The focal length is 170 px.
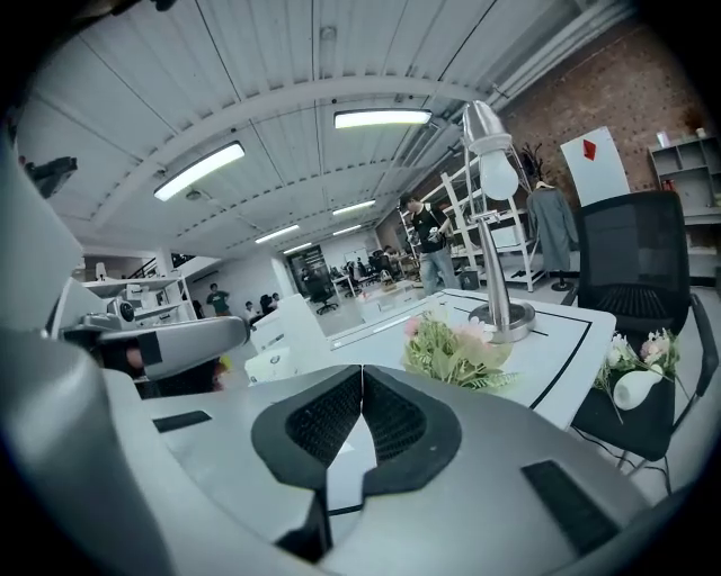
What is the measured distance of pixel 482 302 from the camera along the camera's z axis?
1.432 feet

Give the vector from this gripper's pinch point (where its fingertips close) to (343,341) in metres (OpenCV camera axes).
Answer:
(-0.058, 0.148, 0.450)

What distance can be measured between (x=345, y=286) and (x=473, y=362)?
4.638 meters

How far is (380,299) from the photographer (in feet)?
8.344

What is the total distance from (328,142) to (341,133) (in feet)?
0.790

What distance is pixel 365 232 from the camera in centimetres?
463.3

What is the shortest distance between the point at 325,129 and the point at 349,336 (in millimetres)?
2540

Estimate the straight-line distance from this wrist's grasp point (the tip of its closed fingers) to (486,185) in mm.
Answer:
259

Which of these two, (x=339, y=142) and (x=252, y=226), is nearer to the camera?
(x=339, y=142)

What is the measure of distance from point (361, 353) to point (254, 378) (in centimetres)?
28.4

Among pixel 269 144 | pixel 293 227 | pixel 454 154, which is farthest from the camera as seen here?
pixel 293 227

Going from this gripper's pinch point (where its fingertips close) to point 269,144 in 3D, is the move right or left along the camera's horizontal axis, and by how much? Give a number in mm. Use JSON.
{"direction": "left", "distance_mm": 1170}

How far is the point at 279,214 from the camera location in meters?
3.723

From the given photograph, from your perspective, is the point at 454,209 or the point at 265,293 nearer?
the point at 454,209

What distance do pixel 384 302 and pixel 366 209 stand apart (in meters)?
3.061

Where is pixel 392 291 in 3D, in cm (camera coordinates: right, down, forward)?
(45.9, 14.8, 256.1)

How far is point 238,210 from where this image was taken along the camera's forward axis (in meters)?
2.765

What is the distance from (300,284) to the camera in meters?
4.460

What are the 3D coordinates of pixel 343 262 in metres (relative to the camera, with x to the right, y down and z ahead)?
(-0.528, -0.535, 4.618)

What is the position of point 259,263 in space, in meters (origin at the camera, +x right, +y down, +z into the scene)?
(-2.867, -0.514, 4.335)

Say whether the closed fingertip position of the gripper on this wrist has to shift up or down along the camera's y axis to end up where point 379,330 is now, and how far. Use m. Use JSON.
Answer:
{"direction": "down", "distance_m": 0.110}

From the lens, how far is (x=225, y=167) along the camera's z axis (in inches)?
64.43

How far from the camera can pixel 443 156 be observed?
106.23 inches

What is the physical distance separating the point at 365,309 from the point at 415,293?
2.675ft

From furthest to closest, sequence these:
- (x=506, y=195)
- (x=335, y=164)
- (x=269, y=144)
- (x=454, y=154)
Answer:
(x=335, y=164)
(x=454, y=154)
(x=269, y=144)
(x=506, y=195)

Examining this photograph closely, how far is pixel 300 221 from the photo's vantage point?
4.452m

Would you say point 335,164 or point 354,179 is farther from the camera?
point 354,179
